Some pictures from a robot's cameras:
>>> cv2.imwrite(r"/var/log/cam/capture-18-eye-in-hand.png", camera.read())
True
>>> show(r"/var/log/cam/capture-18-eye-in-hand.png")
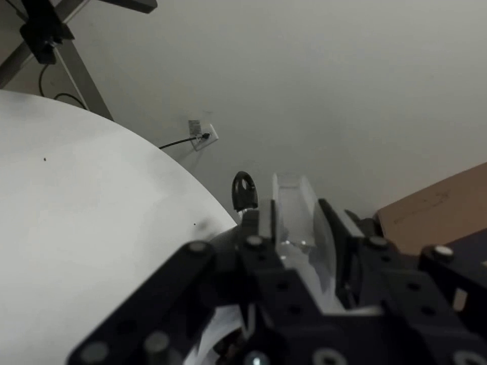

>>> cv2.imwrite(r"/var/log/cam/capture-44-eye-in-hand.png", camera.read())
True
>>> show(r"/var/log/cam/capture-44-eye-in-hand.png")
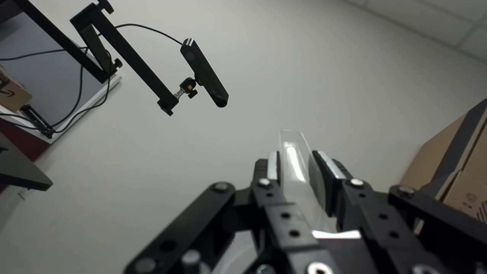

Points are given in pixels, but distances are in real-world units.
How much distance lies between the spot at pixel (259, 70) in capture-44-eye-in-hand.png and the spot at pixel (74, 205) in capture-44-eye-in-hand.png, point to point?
Looks like 4.1 feet.
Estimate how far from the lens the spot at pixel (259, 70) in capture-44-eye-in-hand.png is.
Roughly 5.4 feet.
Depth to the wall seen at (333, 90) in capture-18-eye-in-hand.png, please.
4.9 feet or so.
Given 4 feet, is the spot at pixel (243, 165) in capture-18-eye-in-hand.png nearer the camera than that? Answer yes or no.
No
